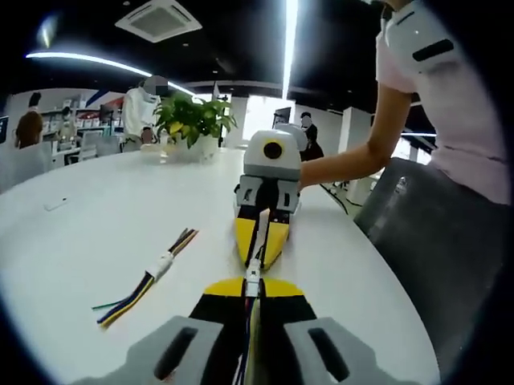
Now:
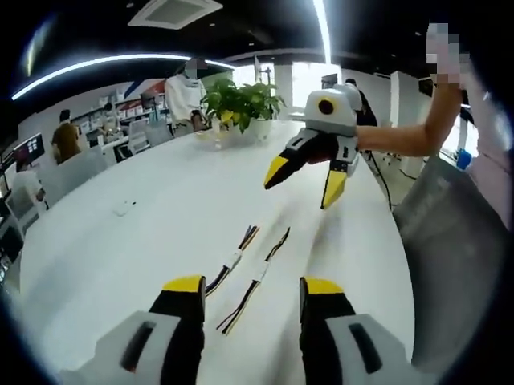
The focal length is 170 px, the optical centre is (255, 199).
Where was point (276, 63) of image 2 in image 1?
[234, 95]
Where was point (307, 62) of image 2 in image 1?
[264, 96]
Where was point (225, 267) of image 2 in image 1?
[148, 274]
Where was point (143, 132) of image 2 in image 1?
[94, 146]
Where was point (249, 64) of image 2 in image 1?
[208, 92]
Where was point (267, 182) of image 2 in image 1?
moved
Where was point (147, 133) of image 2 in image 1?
[98, 148]
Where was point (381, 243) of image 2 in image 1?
[349, 247]
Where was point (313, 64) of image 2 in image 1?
[269, 98]
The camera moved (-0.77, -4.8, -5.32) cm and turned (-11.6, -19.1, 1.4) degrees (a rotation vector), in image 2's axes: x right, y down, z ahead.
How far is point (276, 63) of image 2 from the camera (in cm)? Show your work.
Same point in image 1: (234, 95)
Lens distortion: too large to triangulate
Depth ≈ 419.4 cm
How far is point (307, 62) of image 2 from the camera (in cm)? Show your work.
Same point in image 1: (264, 96)
Lens distortion: too large to triangulate
Depth ≈ 381.5 cm
